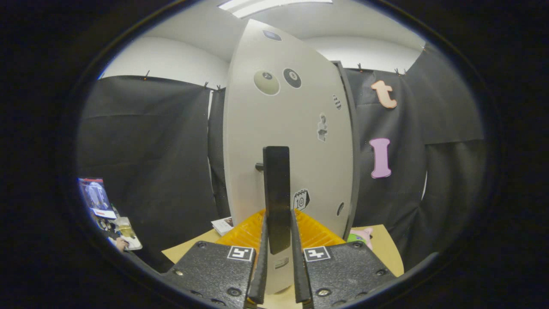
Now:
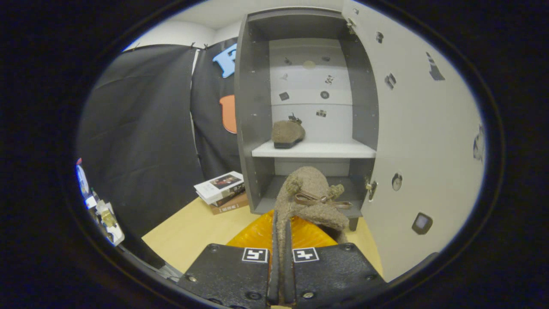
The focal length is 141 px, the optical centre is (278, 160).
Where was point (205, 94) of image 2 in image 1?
[220, 143]
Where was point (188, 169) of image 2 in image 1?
[204, 205]
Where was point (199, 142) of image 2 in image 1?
[215, 183]
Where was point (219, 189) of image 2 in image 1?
[228, 227]
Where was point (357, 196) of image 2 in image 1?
hidden
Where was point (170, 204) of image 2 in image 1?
[187, 230]
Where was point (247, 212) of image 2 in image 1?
hidden
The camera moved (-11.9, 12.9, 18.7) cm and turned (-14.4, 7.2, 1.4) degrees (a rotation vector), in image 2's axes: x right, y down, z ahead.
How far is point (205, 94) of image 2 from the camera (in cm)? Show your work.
Match in image 1: (220, 143)
Lens distortion: too large to triangulate
Estimated depth ≈ 85.0 cm
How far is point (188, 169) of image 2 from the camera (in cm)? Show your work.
Match in image 1: (204, 205)
Lens distortion: too large to triangulate
Estimated depth ≈ 90.8 cm
